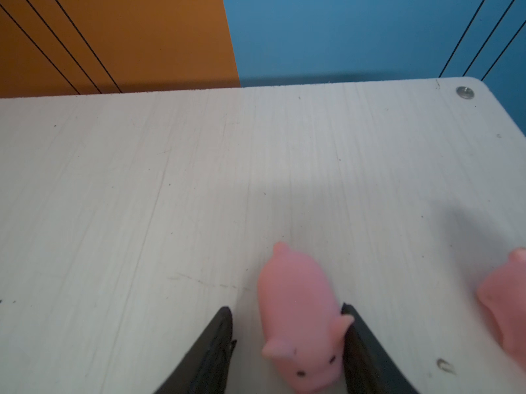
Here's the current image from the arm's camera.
1. tool tip to the small pink plastic pig figurine at column 304, row 323, distance please
I need it in centimetres. Format: JSON
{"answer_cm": 1.8}
